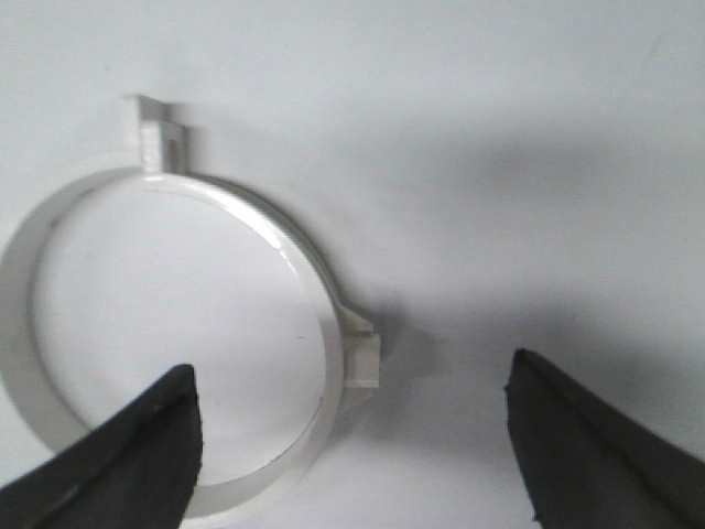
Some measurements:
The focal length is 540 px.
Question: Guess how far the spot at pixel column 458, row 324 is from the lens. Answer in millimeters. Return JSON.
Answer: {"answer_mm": 186}

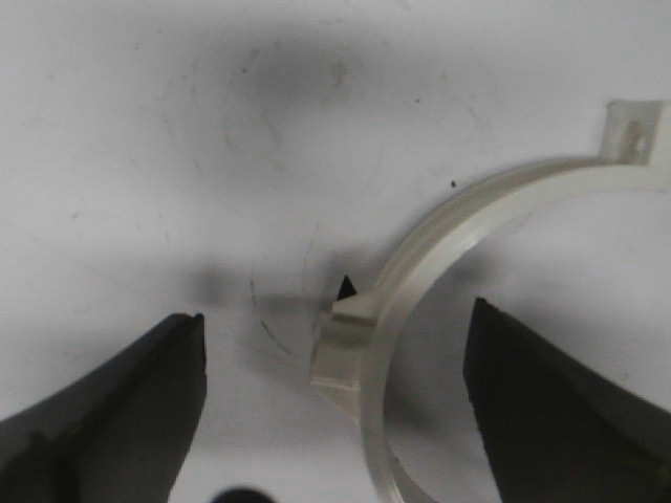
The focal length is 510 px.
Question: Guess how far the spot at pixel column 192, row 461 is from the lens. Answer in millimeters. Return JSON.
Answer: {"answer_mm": 143}

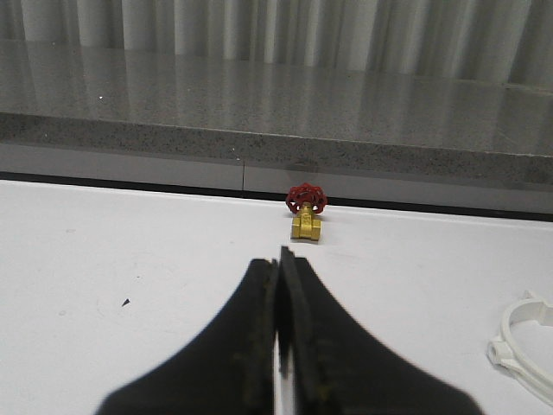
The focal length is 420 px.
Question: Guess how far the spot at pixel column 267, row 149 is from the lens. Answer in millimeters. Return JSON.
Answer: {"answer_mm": 558}

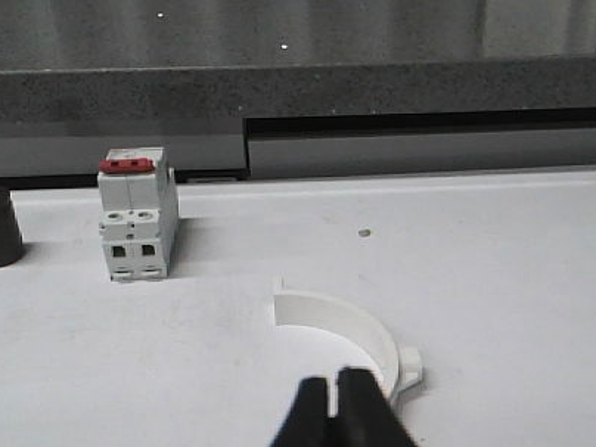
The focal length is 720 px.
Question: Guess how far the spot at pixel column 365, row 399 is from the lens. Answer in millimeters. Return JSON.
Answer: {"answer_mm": 102}

